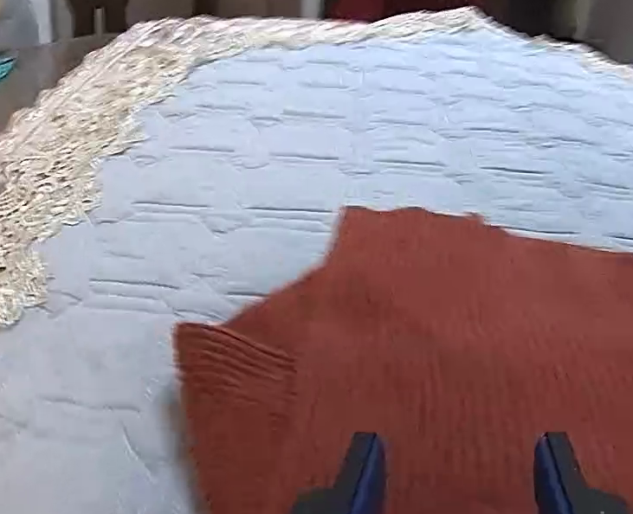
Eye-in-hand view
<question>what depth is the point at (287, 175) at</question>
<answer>28.9 centimetres from the camera.</answer>
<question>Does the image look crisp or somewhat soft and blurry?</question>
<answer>Somewhat soft and blurry</answer>
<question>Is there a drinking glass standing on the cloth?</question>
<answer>No, there isn't one.</answer>
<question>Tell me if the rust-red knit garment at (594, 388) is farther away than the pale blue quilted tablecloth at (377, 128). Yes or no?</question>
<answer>No</answer>
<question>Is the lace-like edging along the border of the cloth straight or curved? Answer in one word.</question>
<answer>Curved</answer>
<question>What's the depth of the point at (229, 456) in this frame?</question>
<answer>Its depth is about 13.8 centimetres.</answer>
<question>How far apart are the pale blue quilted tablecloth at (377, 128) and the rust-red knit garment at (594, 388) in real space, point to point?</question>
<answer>The distance is about 23.4 centimetres.</answer>
